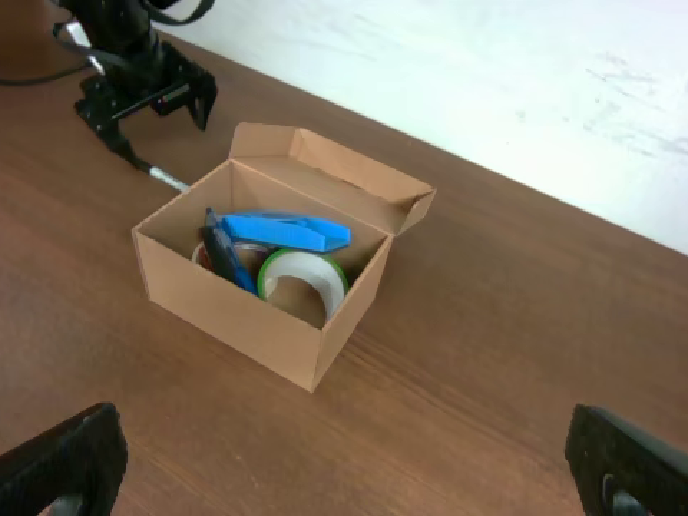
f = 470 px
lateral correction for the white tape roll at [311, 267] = left
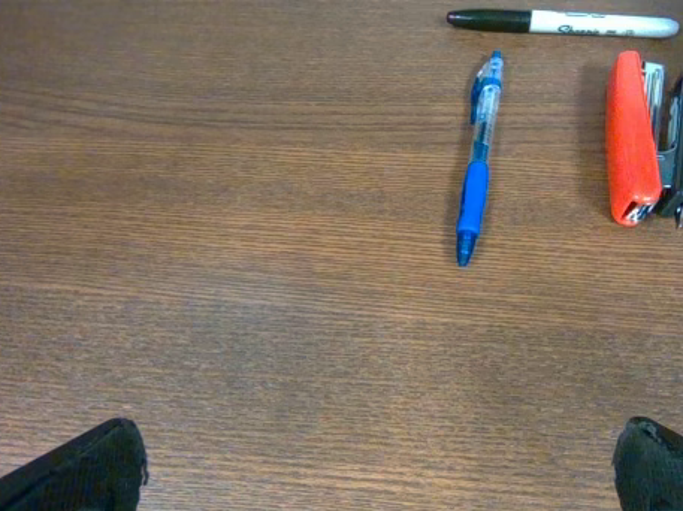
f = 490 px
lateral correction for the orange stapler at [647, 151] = right
